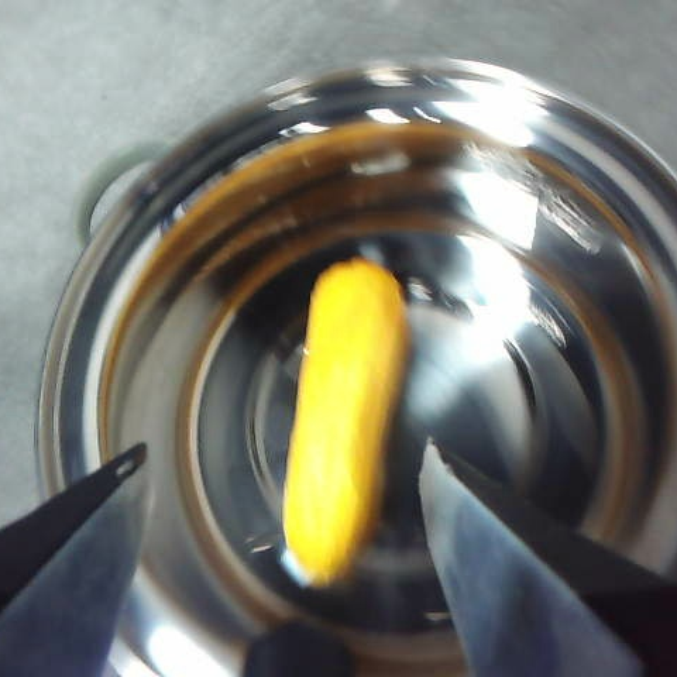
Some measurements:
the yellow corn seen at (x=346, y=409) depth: 26 centimeters
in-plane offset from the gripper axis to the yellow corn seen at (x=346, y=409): right: 2 centimeters; down: 5 centimeters
